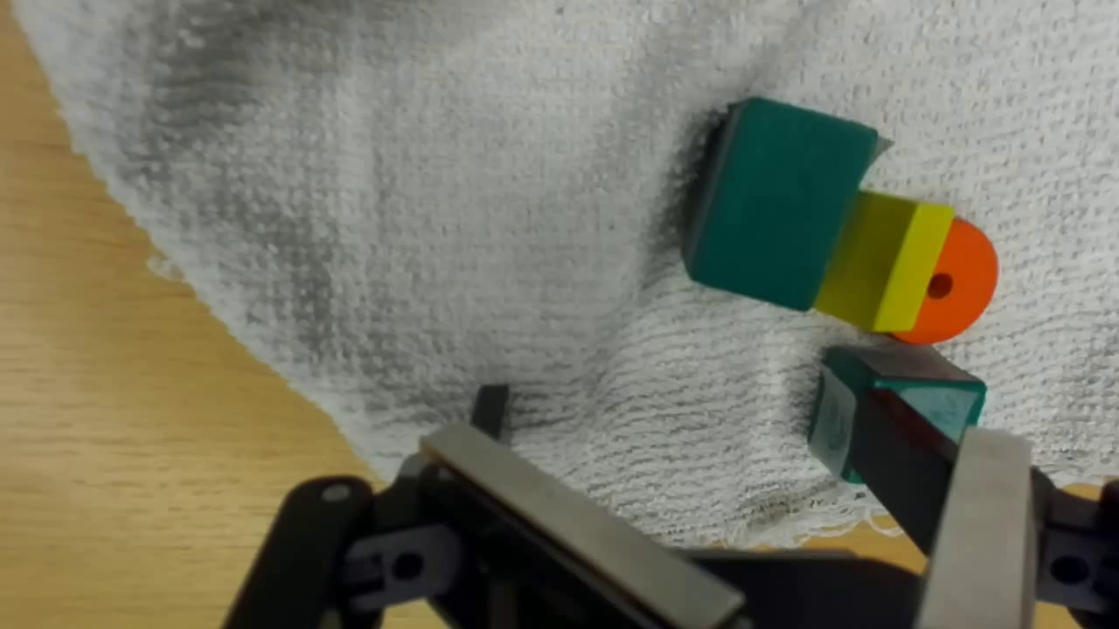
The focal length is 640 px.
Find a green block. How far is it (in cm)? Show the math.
Location: (790, 158)
Endpoints: (750, 296), (803, 109)
Size in the image = √((803 − 750)² + (296 − 109)²) = 194 px
Actual size ≈ 4.3 cm
Distance from the camera = focal length × actual size / size in the image = 640 × 4.3 / 194 = 14.2 cm
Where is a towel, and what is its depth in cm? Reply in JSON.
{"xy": [398, 167], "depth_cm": 15.0}
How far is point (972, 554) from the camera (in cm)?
8.6
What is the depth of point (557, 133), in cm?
15.4
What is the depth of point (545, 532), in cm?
8.8
